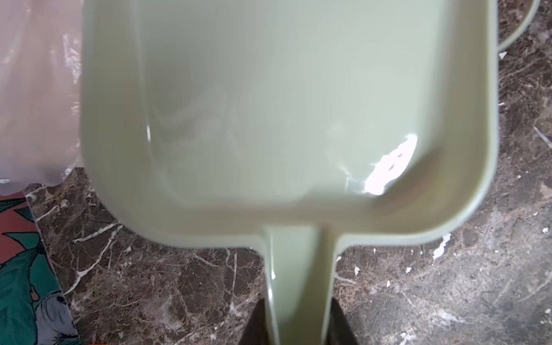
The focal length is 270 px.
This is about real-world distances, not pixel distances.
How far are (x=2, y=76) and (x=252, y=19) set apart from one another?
133mm

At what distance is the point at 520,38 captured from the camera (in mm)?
265

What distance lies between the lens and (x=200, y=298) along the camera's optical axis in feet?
1.201

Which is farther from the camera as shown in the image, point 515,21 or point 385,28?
point 515,21

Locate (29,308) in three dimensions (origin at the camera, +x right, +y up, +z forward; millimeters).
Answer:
(-370, -192, 451)

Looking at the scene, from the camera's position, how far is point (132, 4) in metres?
0.083

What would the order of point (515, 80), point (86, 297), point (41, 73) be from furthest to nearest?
point (86, 297) → point (515, 80) → point (41, 73)

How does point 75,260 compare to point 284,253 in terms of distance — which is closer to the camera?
point 284,253

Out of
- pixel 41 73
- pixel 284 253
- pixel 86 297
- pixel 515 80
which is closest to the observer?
pixel 284 253

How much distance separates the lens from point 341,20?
0.267 ft

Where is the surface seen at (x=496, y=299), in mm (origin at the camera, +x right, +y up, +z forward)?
(224, -120, 263)

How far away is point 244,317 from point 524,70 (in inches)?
16.15

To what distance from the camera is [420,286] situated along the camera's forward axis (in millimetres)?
286

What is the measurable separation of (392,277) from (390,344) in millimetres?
66

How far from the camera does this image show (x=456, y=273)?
0.276 m

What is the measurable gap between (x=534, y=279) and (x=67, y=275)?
595 mm

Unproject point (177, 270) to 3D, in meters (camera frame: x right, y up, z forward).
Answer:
(-0.129, -0.121, 0.380)

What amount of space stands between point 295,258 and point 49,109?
17.2cm

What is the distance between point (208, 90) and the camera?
85mm

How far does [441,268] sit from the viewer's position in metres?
0.280

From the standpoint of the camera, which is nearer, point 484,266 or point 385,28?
point 385,28

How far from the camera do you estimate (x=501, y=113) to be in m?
0.268

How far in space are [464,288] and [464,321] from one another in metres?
0.031
